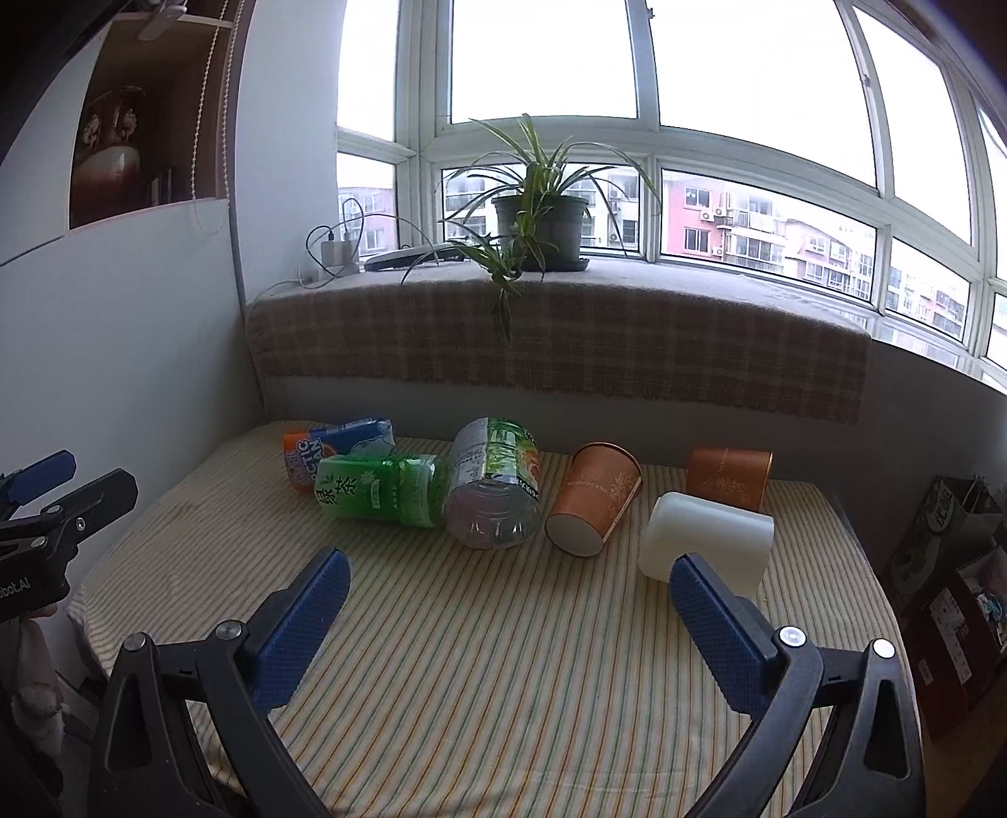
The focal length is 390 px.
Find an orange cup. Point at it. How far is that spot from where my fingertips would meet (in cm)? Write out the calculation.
Where the fingertips would meet: at (508, 543), depth ≈ 12.9 cm
Orange cup: at (599, 487), depth ≈ 31.4 cm
Ahead = object depth − fingertip depth = 31.4 − 12.9 = 18.5 cm
Right of the fingertips ≈ 7.7 cm
Down from the fingertips ≈ 0.6 cm
Distance = √(ahead² + right² + down²) = √(18.5² + 7.7² + 0.6²) = 20.0 cm
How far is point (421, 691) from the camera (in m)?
0.209
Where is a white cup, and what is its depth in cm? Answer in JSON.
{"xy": [732, 538], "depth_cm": 23.6}
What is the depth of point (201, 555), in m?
0.292
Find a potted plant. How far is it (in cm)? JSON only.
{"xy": [536, 197], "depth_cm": 40.9}
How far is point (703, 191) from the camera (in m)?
0.920
